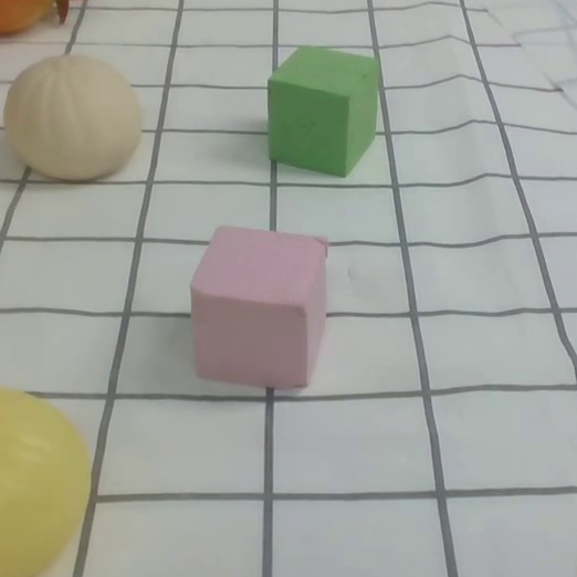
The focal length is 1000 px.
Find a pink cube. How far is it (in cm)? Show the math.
Pixel: (261, 273)
Opposite edges: (249, 384), (265, 232)
Apparent span = sqrt((265 - 249)^2 + (384 - 232)^2) = 153 px
Actual span ≈ 4.7 cm
Depth = focal length * actual span / apparent span = 1000 * 4.7 / 153 = 30.7 cm
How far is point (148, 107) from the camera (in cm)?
43.5
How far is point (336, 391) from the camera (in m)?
0.308
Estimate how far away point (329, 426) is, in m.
0.297
